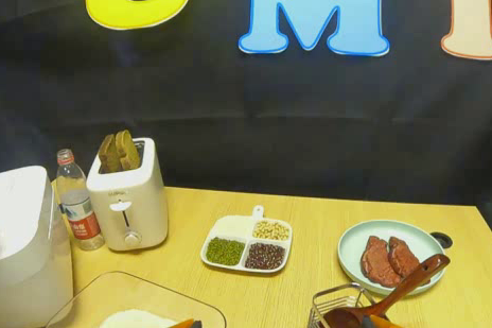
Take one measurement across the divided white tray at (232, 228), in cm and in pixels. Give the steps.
Real span ≈ 15.7 cm
Edge pixels: (209, 232), (290, 243)
Apparent span = √((290 − 209)² + (243 − 232)²) = 82 px
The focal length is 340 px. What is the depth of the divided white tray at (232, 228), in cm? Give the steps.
Depth = focal length × real span ÷ apparent span = 340 × 15.7 ÷ 82 = 65.1 cm
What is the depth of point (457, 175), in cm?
81.8
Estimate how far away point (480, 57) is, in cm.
67.1
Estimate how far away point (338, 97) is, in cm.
75.4
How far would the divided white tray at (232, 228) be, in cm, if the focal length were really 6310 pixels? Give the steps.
Depth = focal length × real span ÷ apparent span = 6310 × 15.7 ÷ 82 = 1208.1 cm
